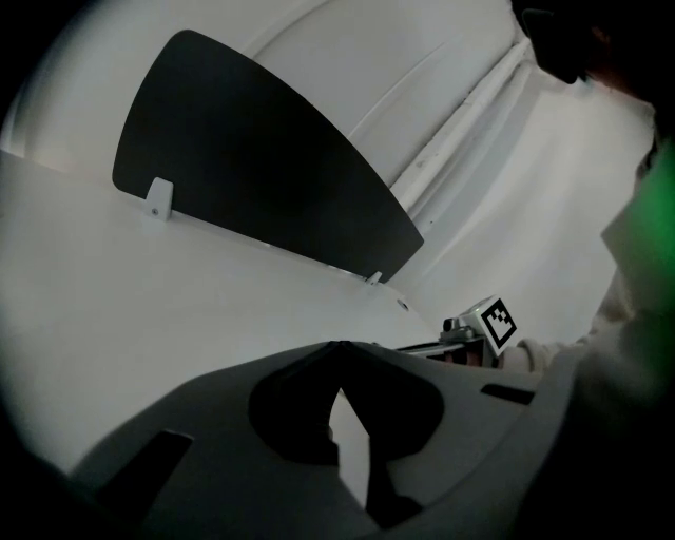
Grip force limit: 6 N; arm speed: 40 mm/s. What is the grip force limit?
6 N
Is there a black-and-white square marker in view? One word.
Yes
Which sits further from the lens, the black divider panel at [265, 169] or the surface at [377, 312]?
the surface at [377, 312]
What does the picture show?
A dark curved panel stands in small clips on a white surface, with a gripper in the foreground and a cube with a black-and-white marker to the right.
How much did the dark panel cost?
Can't tell from the photo.
depth from camera for the surface at [190, 271]
Use cm.
approx. 16.9 cm
